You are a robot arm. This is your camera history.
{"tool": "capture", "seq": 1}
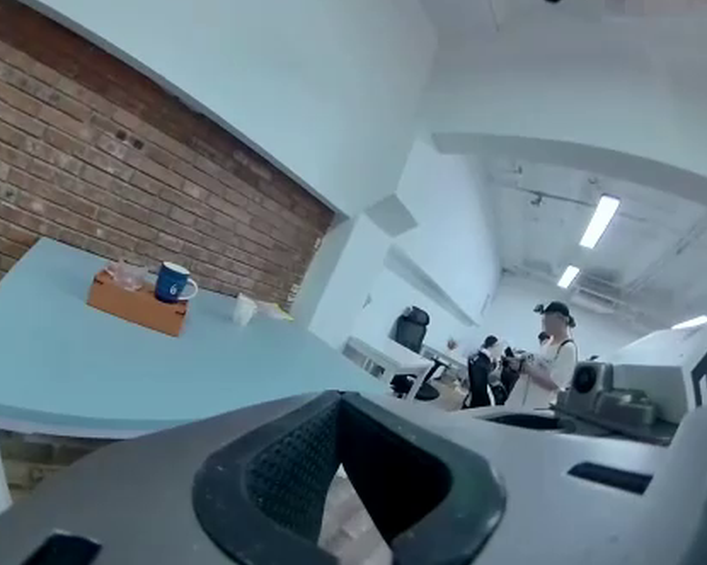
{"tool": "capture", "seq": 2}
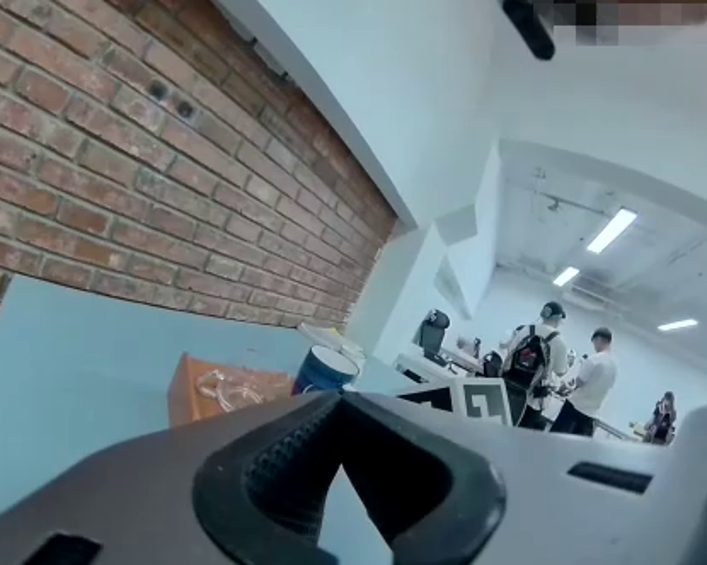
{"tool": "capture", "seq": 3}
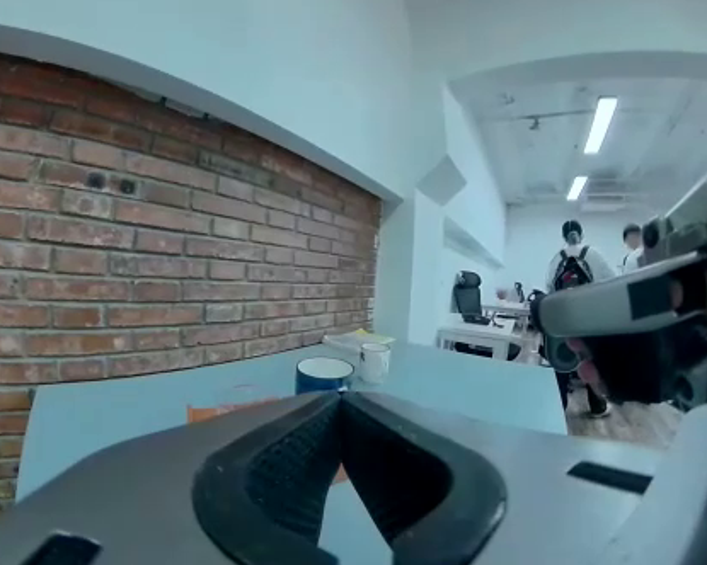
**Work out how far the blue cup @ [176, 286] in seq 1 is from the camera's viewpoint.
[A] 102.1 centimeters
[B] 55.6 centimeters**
[B] 55.6 centimeters

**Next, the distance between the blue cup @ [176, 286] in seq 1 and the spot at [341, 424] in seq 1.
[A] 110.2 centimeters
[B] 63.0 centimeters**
[B] 63.0 centimeters

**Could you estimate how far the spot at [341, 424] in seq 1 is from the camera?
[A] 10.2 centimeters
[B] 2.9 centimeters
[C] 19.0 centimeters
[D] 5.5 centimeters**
[A] 10.2 centimeters

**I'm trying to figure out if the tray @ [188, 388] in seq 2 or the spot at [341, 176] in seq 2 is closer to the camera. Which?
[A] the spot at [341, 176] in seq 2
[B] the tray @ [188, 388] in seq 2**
[B] the tray @ [188, 388] in seq 2

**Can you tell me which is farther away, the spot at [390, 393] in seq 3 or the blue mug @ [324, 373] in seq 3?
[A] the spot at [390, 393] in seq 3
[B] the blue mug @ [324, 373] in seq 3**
[A] the spot at [390, 393] in seq 3

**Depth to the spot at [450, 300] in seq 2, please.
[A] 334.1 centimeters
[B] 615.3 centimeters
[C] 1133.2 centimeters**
[A] 334.1 centimeters

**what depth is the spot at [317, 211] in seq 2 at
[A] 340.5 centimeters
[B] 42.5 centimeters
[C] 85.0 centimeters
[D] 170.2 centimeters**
[C] 85.0 centimeters

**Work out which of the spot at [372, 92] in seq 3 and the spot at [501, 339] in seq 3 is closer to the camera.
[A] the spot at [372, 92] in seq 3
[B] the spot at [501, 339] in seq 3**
[A] the spot at [372, 92] in seq 3

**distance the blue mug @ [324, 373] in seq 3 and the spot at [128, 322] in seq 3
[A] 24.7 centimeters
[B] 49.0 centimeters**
[B] 49.0 centimeters

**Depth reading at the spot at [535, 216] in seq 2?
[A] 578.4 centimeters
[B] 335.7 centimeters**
[B] 335.7 centimeters

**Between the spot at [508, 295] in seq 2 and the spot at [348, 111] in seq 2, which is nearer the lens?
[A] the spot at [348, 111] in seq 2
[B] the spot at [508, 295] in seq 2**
[A] the spot at [348, 111] in seq 2

